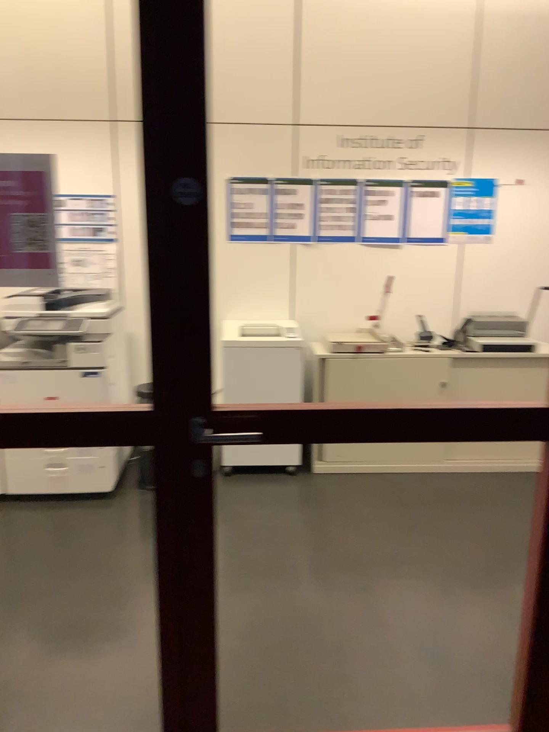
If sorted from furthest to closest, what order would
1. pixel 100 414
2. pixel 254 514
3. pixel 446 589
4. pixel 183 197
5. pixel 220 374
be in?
pixel 220 374, pixel 254 514, pixel 446 589, pixel 100 414, pixel 183 197

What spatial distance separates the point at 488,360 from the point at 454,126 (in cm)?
154

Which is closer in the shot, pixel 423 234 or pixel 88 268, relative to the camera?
pixel 88 268

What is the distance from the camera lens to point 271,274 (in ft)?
13.3

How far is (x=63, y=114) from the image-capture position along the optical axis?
3699 mm

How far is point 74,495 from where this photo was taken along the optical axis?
3457 mm

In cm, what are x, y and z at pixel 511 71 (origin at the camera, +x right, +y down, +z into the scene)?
(152, -183, 387)

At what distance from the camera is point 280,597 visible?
2.56 metres

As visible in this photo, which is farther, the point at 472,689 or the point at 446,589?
the point at 446,589

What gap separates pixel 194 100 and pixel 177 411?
2.33 feet

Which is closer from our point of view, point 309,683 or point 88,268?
point 309,683

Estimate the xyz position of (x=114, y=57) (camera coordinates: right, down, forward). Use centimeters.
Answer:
(-96, -181, 365)

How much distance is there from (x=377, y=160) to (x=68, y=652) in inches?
128

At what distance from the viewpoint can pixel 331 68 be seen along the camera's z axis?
3.80m

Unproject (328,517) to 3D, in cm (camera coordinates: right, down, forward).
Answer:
(30, 86, 328)

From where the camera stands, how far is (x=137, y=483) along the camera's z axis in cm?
355

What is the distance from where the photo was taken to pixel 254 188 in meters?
3.91

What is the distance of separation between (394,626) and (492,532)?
0.99 metres

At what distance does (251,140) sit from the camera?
385cm

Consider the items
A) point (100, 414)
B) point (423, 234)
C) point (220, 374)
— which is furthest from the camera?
point (423, 234)

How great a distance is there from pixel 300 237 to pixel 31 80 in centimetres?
190

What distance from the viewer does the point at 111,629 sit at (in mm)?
2330

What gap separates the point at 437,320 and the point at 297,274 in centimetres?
103
